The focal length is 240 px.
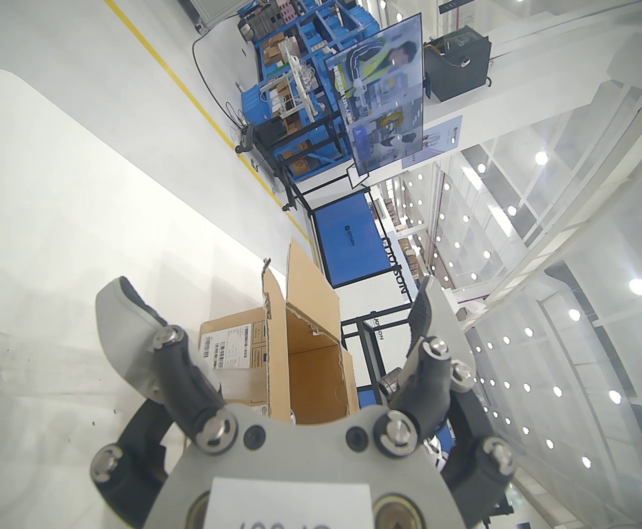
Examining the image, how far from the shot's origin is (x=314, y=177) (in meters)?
3.635

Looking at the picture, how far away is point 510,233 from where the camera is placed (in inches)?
171.93

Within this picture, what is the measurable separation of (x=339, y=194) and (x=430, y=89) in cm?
180.3

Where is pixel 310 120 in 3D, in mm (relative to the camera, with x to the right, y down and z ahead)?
(43, -1601, 2557)

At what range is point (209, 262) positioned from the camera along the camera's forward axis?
1.544 ft

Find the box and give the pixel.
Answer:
(312,351)

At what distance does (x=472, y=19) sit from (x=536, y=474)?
8.340 m

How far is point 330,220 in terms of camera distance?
13.290 ft

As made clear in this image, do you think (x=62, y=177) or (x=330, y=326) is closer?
(x=62, y=177)

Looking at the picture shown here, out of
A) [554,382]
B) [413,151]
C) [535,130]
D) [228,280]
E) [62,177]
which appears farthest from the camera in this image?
[554,382]

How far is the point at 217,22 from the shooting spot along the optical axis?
2260 mm

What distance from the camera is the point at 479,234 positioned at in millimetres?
5082

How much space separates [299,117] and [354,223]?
1747 mm

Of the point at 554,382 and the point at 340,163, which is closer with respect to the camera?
the point at 340,163

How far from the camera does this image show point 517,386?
5.158 m

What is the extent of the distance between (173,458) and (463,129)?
13.846 ft

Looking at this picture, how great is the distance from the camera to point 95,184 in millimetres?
309

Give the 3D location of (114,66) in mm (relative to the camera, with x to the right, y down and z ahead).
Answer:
(-1057, -1112, 1198)
